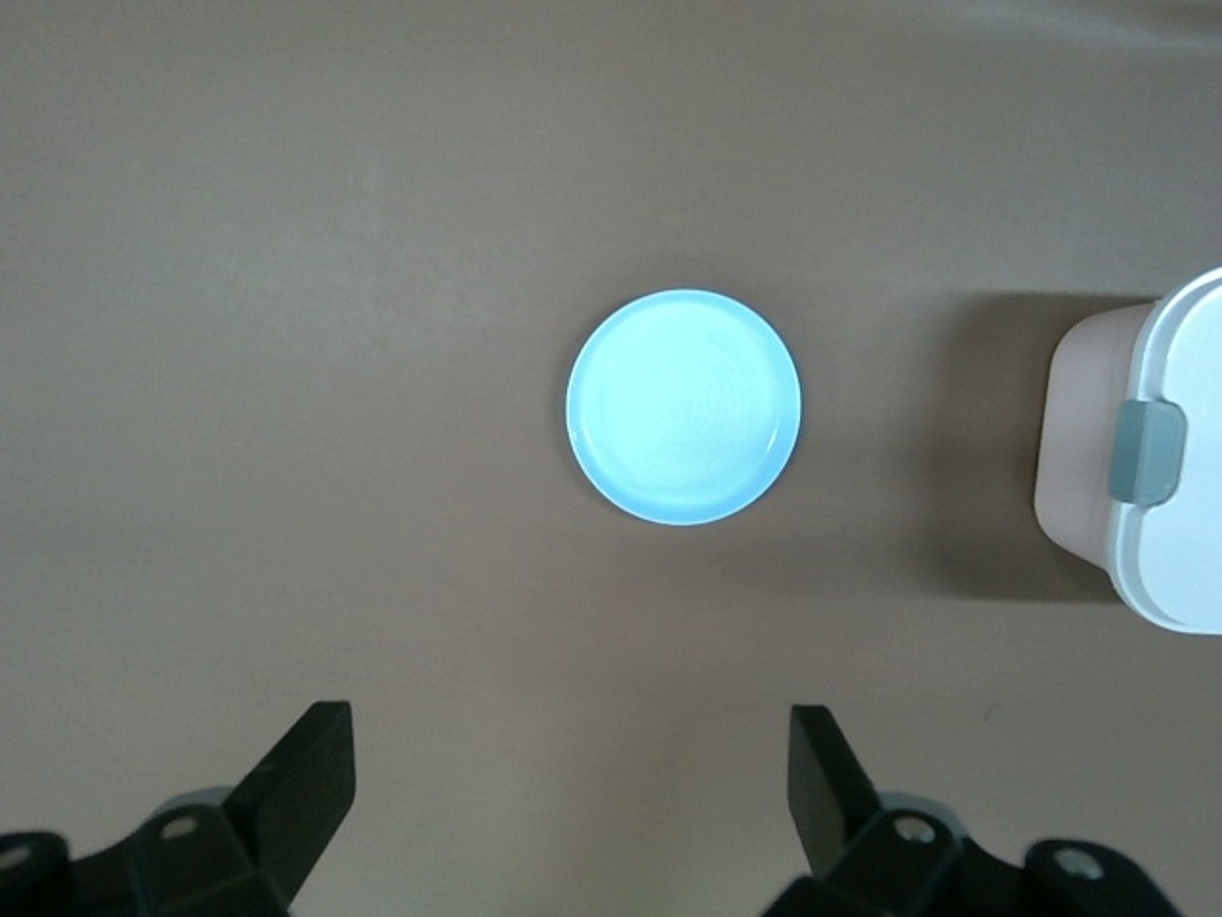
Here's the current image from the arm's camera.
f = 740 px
how wide the light blue plate seen at column 684, row 392 is?
1) 285 mm 2) 183 mm
=> 2
What's the depth to the light blue plate seen at column 684, row 392?
1) 1014 mm 2) 1726 mm 3) 596 mm 4) 350 mm
=> 3
